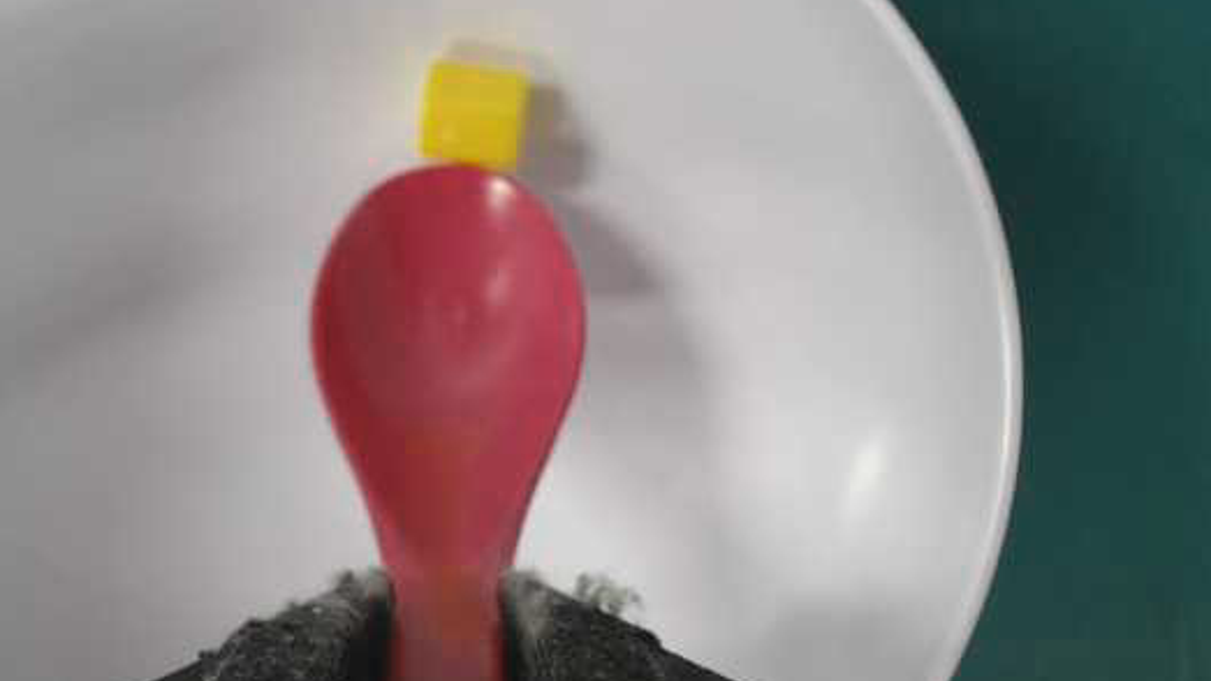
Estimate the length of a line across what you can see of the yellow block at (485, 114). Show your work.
Actual size ≈ 1.5 cm
Opposite edges: (421, 104), (527, 122)
Size in pixels = sqrt((527 - 421)^2 + (122 - 104)^2) = 108 px
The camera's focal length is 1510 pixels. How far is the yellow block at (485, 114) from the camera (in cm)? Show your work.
Distance = focal length * actual size / size in pixels = 1510 * 1.5 / 108 = 21.0 cm
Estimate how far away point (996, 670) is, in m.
0.249
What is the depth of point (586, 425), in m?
0.241
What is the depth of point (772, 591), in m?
0.221
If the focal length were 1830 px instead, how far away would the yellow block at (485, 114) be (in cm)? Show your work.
Distance = focal length * actual size / size in pixels = 1830 * 1.5 / 108 = 25.4 cm
